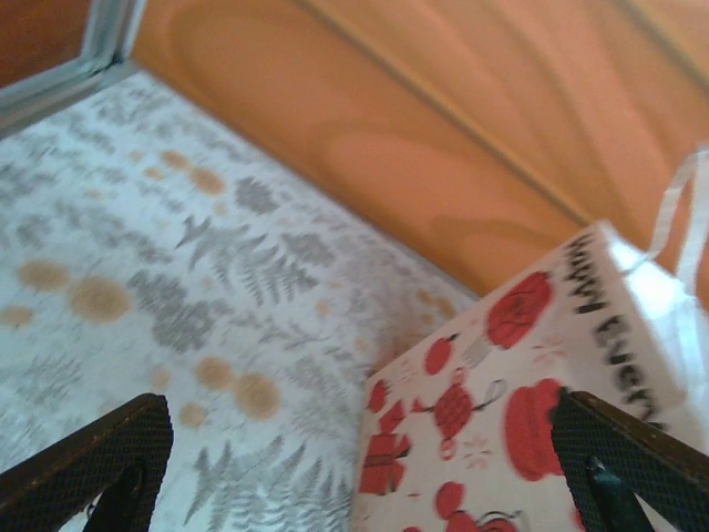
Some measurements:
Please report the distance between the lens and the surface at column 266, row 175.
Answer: Around 554 millimeters.
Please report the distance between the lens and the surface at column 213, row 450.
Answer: Around 315 millimeters.
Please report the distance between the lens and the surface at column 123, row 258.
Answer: Around 367 millimeters.
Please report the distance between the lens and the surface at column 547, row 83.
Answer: Around 517 millimeters.
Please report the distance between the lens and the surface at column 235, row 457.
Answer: Around 322 millimeters.
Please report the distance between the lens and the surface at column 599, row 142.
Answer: Around 550 millimeters.
